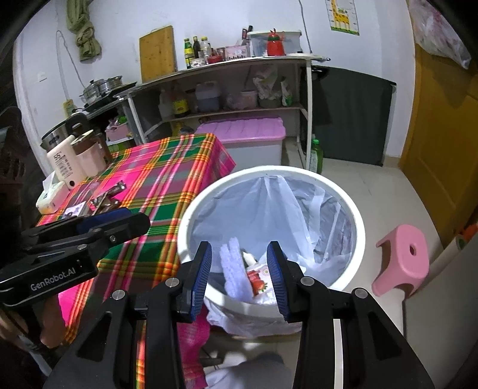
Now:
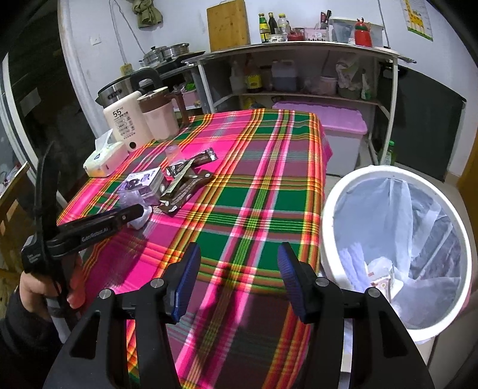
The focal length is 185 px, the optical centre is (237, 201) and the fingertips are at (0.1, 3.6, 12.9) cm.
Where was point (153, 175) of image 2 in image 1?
[81, 208]
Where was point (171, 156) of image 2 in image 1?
[95, 191]
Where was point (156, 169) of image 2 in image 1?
[83, 203]
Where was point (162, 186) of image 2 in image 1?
[88, 215]
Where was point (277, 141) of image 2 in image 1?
[171, 166]
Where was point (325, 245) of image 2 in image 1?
[178, 240]
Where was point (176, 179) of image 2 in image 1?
[96, 208]
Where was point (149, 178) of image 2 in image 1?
[78, 210]
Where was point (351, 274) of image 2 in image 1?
[226, 264]
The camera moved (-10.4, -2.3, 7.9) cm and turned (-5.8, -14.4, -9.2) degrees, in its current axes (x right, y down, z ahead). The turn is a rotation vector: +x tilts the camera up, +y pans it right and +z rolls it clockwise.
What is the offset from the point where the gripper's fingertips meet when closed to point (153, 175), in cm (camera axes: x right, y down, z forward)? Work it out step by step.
Same point in image 1: (81, 208)
Lens distortion: too large to triangulate
Depth ≈ 25.1 cm
Right of the camera ≈ -12.4 cm
Down from the camera ≈ -3.8 cm
From the fingertips = (right, down, depth) − fingertips = (-12.4, -3.8, 25.1) − (0.1, 3.6, 12.9) = (-12.5, -7.4, 12.2) cm
Between the fingers? no
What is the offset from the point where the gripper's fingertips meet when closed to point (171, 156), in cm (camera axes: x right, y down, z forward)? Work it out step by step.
Same point in image 1: (95, 191)
Lens distortion: too large to triangulate
Depth ≈ 29.4 cm
Right of the camera ≈ -11.3 cm
Down from the camera ≈ -7.7 cm
From the fingertips = (right, down, depth) − fingertips = (-11.3, -7.7, 29.4) − (0.1, 3.6, 12.9) = (-11.4, -11.3, 16.5) cm
Between the fingers? no
